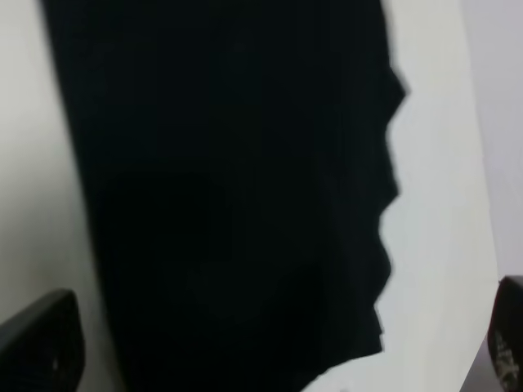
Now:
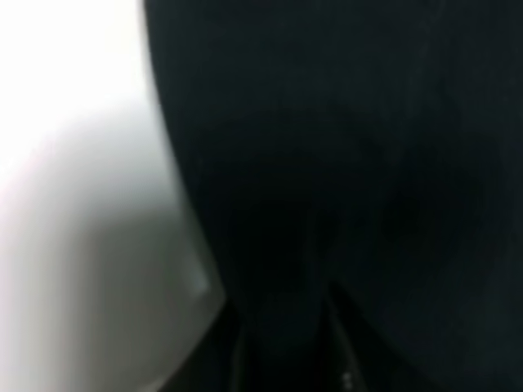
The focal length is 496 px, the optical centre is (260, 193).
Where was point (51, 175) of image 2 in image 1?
out of view
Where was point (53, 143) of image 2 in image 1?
out of view
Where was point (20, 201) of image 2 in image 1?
out of view
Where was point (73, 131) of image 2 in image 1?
out of view
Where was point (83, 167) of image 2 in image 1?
out of view
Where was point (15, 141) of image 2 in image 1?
out of view
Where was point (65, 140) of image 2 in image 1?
out of view
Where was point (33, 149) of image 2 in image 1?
out of view
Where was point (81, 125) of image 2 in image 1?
out of view
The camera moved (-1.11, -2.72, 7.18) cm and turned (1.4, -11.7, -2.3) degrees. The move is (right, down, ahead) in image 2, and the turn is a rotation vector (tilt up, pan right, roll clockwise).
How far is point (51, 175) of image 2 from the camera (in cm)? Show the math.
Match in image 1: out of view, so can't triangulate
Depth by eye ≈ 10.5 cm
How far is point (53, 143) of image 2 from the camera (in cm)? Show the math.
Match in image 1: out of view, so can't triangulate
Depth by eye ≈ 10.6 cm
